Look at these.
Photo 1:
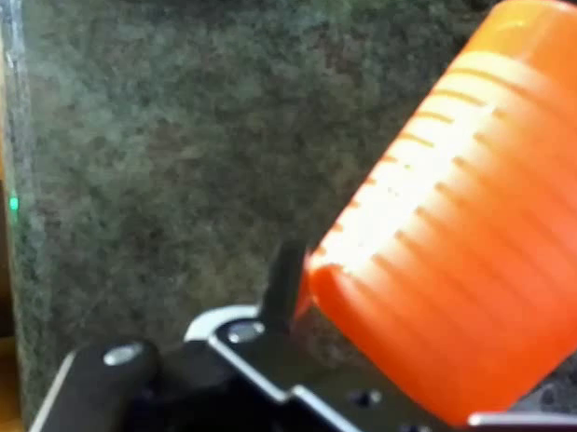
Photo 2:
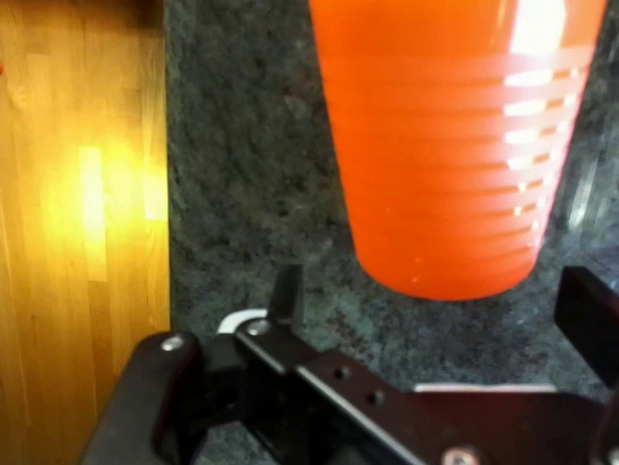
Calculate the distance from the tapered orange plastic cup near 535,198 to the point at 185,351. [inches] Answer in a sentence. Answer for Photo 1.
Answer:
Between the tapered orange plastic cup near 535,198 and the point at 185,351, the distance is 2.8 inches.
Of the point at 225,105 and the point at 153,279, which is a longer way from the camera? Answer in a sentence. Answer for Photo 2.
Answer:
Between the point at 225,105 and the point at 153,279, the one lying at greater depth is the point at 153,279.
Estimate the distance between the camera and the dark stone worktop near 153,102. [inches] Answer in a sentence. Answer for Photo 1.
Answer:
Measured from the camera, the dark stone worktop near 153,102 is 8.8 inches away.
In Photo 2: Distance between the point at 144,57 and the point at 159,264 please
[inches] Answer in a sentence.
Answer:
In the real scene, the point at 144,57 and the point at 159,264 are separated by 19.6 inches, point to point.
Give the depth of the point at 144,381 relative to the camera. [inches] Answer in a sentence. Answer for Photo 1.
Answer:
From the lens, the point at 144,381 is about 4.2 inches away.
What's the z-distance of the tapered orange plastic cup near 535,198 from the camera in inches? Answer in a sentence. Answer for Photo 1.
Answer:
Seen from the camera, the tapered orange plastic cup near 535,198 lies at a depth of 5.1 inches.
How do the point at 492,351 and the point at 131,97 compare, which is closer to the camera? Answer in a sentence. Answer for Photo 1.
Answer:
Comparing the point at 492,351 with the point at 131,97, the nearer to the camera is the point at 492,351.
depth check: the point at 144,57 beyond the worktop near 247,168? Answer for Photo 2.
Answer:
Yes.
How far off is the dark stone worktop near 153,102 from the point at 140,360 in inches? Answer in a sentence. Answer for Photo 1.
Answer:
The straight-line distance between the point at 140,360 and the dark stone worktop near 153,102 is 5.1 inches.
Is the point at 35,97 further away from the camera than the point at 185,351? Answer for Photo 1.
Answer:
Yes.
